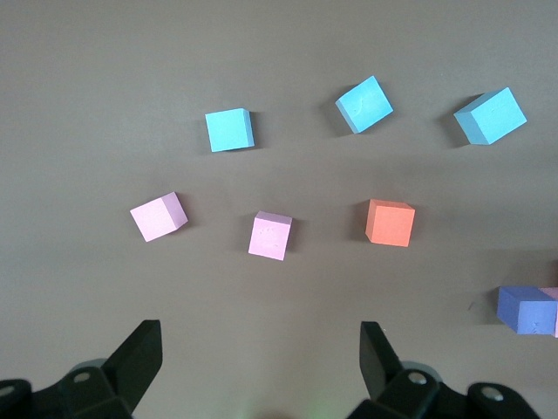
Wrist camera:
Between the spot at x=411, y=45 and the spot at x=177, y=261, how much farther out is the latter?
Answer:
Around 10.8 cm deeper.
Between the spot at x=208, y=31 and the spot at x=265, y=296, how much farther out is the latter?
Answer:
Around 9.5 cm deeper.
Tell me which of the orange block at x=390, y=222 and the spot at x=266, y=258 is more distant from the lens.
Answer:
the spot at x=266, y=258
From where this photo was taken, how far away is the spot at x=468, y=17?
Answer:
The depth is 52.1 cm.
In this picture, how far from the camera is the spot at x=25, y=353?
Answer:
The spot at x=25, y=353 sits about 71.0 cm away.
